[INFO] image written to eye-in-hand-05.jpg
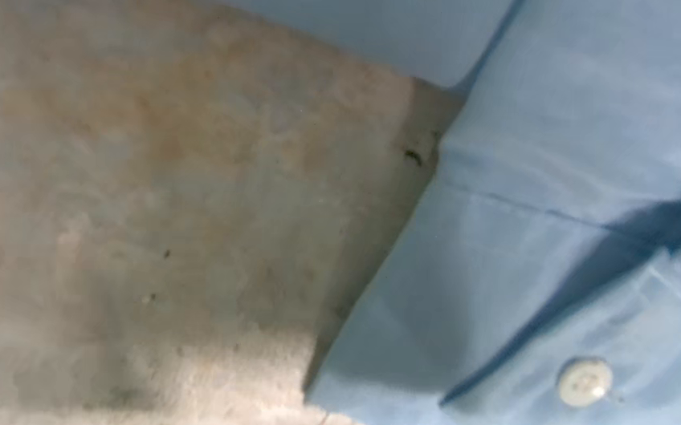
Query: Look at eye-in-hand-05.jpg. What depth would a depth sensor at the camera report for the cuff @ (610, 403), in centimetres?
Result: 11.7
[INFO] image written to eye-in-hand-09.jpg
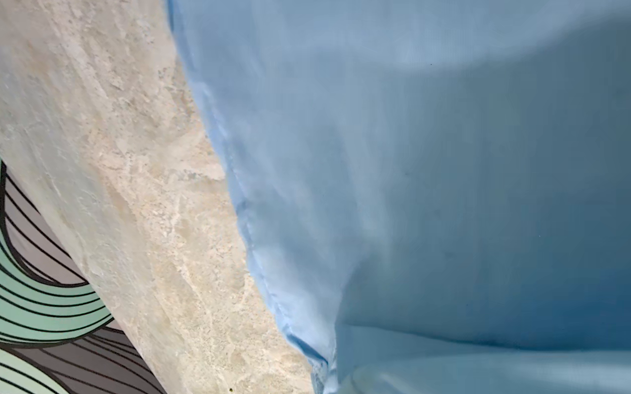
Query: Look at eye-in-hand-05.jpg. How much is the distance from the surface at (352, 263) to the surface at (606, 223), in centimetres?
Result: 4.7
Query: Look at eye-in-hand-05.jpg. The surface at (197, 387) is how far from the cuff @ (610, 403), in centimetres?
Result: 8.6
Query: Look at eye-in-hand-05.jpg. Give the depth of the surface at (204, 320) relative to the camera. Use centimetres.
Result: 10.6
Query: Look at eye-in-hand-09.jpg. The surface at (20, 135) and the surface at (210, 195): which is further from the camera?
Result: surface at (20, 135)
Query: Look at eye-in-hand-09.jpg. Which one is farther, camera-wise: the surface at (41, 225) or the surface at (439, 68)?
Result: surface at (41, 225)
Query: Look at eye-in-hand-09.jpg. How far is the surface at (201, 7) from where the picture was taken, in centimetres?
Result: 12.2
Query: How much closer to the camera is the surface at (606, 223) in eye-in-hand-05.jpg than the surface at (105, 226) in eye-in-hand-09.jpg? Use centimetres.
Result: 12.9
